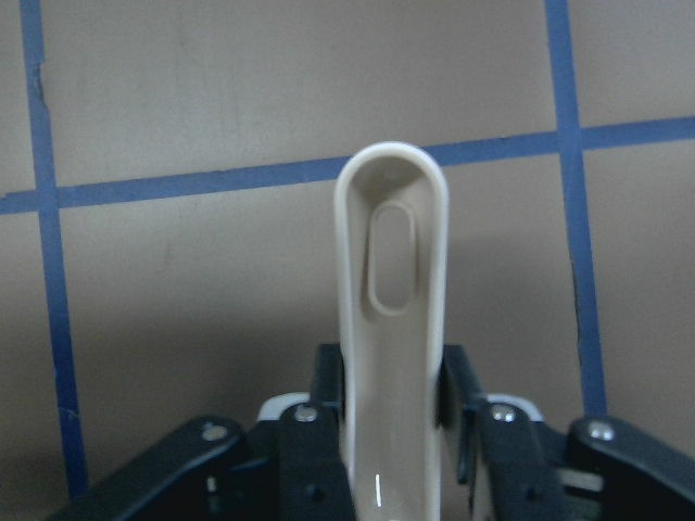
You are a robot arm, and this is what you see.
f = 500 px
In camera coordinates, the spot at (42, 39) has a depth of 25.1 centimetres.
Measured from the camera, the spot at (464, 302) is 23.1 centimetres away.
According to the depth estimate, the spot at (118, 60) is 24.8 centimetres from the camera.
